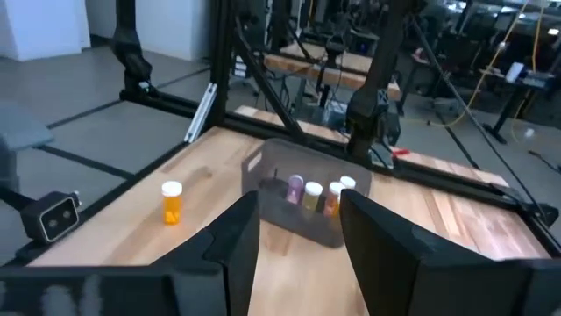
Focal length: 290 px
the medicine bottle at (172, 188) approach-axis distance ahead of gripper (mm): 252
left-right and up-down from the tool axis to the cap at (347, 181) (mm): 102 to the right, then 149 down
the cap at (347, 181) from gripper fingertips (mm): 380
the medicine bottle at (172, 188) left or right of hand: left
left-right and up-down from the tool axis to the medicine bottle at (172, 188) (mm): 156 to the left, then 121 down
